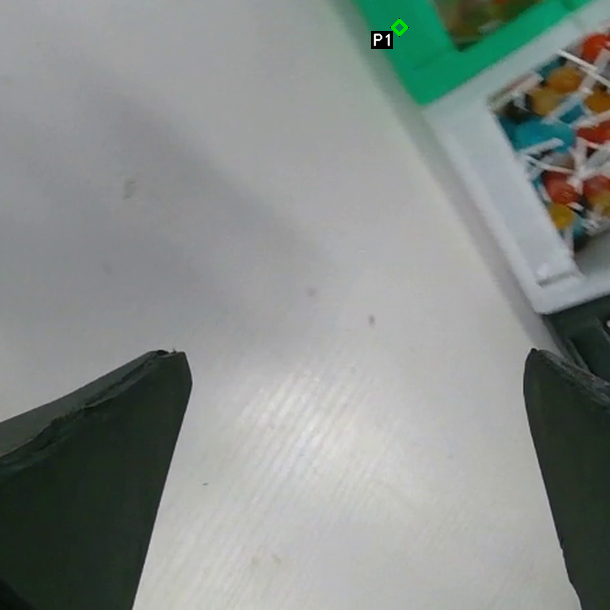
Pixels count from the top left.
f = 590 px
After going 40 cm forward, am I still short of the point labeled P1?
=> no
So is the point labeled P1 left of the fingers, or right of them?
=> Right!
